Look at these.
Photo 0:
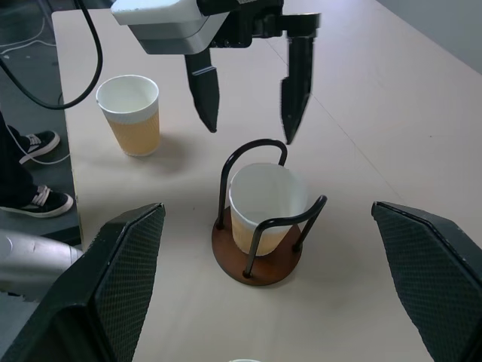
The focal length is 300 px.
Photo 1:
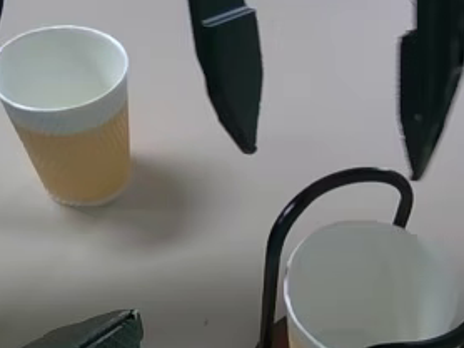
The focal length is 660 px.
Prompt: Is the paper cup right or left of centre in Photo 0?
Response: Left.

